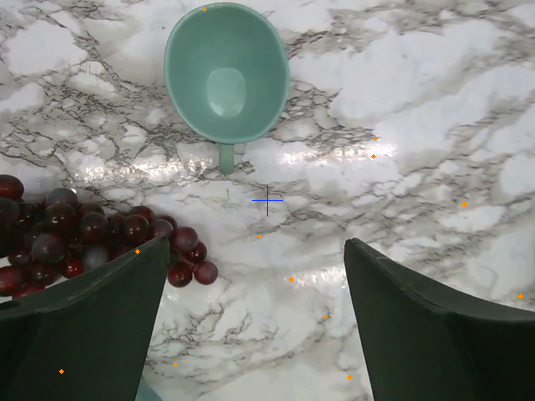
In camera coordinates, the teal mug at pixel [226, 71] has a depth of 27.8 cm.
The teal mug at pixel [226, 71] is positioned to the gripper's left.
